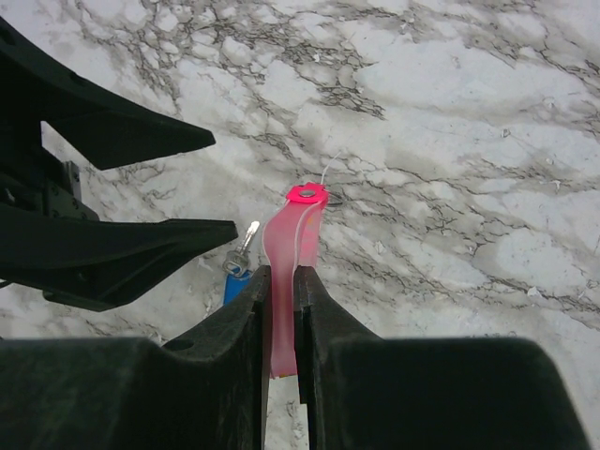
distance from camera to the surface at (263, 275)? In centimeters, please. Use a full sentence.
The camera sees the surface at (263, 275) at a depth of 12.9cm.
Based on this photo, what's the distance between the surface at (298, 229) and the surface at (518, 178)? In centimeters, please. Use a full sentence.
As the crow flies, the surface at (298, 229) to the surface at (518, 178) is 23.0cm.
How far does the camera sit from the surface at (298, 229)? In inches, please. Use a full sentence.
Looking through the camera, the surface at (298, 229) is about 6.7in away.
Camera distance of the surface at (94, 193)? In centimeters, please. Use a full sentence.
Relative to the camera, the surface at (94, 193) sits at a depth of 36.9cm.
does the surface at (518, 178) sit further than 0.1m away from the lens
Yes.
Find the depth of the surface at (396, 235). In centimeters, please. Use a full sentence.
The surface at (396, 235) lies at roughly 31.2cm from the camera.
